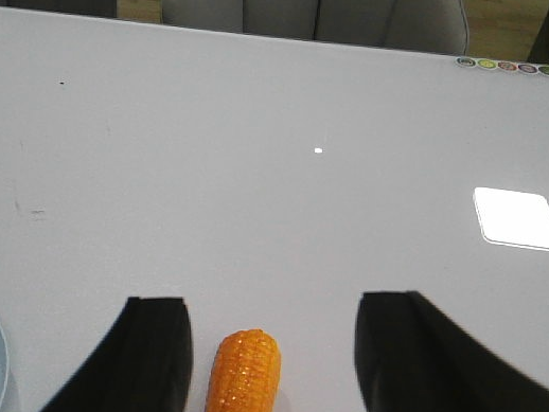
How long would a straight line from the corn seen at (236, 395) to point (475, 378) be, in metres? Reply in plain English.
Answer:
Around 0.253 metres, point to point.
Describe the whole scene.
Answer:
A pale, mostly empty tabletop fills the view, with two dark gripper fingers at the bottom and an orange, corn-like object between them. A bright white rounded rectangle is on the right, a row of small oval markings is near the upper right corner, and the edge of a light bluish curved object shows at the left. Grey upholstered furniture and a bit of wood-look floor are visible beyond the table.
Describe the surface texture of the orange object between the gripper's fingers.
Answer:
It is bumpy, covered in rows of small rounded kernel-like bumps.
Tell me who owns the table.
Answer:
I can't tell who owns the table from this photo.
